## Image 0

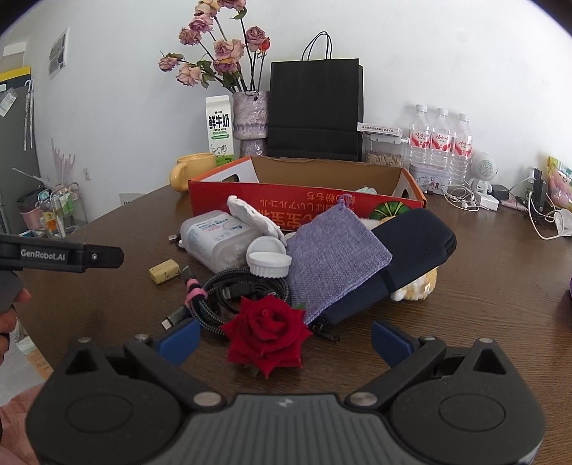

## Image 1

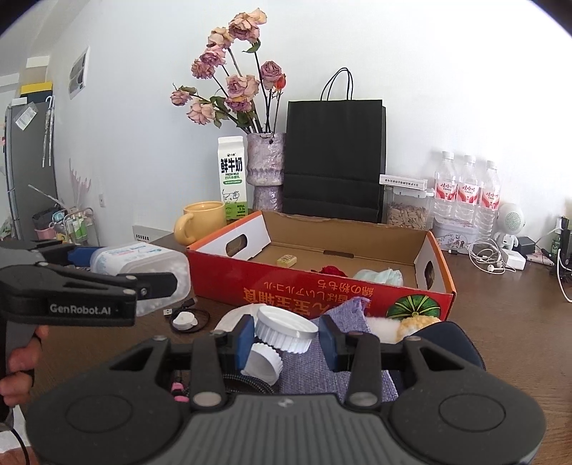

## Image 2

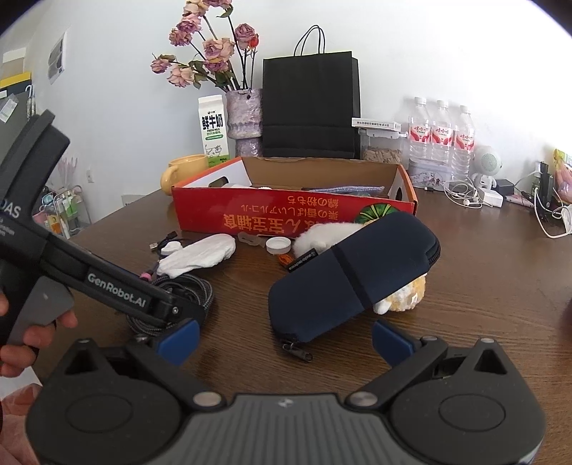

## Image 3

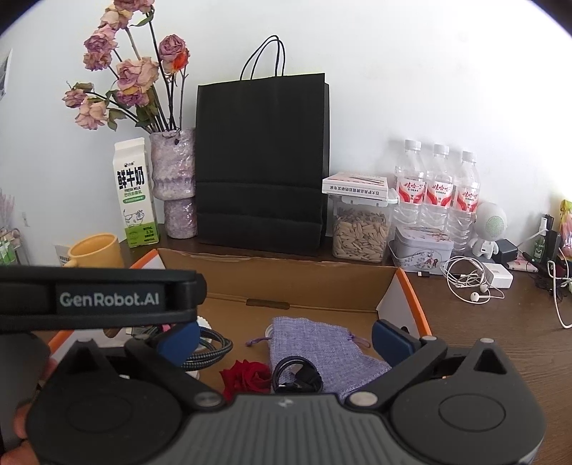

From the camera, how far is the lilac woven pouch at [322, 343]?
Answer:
10.4 inches.
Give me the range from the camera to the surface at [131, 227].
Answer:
19.8 inches.
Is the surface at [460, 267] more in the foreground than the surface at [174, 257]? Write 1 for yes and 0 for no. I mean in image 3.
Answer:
0
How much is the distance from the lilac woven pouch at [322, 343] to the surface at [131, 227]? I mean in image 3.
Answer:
18.5 inches.
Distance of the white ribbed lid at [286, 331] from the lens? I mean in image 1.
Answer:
5.2 inches.
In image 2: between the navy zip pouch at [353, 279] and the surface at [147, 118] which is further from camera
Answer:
The surface at [147, 118].
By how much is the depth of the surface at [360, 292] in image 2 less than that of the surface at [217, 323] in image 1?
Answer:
5.3 inches.
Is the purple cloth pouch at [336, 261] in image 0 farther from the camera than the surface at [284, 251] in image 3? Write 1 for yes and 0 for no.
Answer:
0
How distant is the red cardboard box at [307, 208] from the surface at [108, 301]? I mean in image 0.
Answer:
10.3 inches.
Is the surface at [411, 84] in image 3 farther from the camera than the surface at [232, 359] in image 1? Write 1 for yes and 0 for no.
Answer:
1
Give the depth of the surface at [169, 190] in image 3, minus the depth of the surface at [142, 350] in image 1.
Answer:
16.6 inches.
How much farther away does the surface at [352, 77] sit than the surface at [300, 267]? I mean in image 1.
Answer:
4.7 inches.
